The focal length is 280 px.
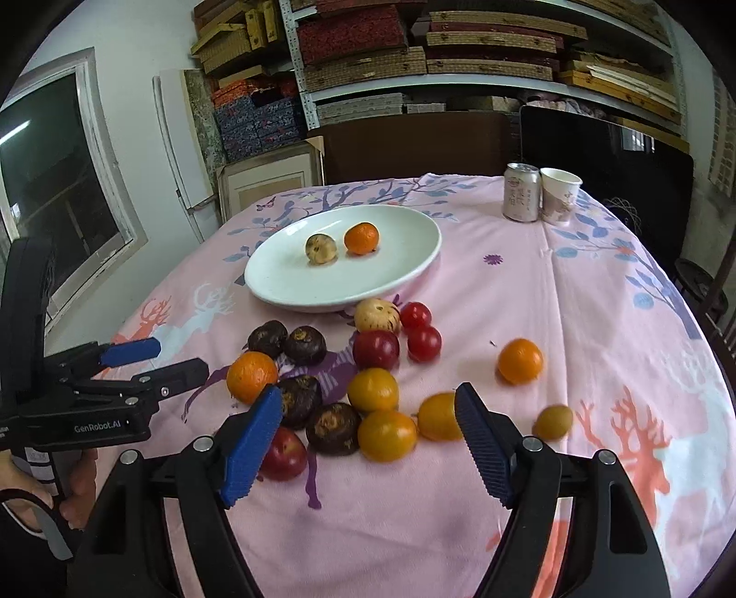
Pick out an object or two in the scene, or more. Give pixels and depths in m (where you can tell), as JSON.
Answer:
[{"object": "window", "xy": [59, 184]}, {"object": "pink tablecloth", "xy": [598, 322], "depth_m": 0.218}]

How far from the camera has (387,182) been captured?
1.971ft

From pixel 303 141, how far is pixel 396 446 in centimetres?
132.8

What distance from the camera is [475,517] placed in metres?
0.134

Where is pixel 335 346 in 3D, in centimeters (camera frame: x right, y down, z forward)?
(-3.3, 3.1, 26.8)

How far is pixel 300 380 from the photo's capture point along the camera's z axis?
0.218 metres

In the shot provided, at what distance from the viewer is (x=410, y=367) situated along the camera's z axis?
23.6cm

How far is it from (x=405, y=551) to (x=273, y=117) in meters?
1.624

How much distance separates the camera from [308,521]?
14.9 centimetres

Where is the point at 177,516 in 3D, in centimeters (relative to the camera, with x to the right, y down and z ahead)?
(-15.7, 16.5, 14.5)

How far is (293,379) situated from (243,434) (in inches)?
5.63

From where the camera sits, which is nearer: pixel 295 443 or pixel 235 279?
pixel 295 443

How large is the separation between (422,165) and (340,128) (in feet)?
1.333

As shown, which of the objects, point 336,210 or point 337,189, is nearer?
point 336,210

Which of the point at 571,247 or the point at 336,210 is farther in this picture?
the point at 336,210

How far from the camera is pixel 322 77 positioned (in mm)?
909

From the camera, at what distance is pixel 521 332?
24.0cm

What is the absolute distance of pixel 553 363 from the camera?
20.7cm
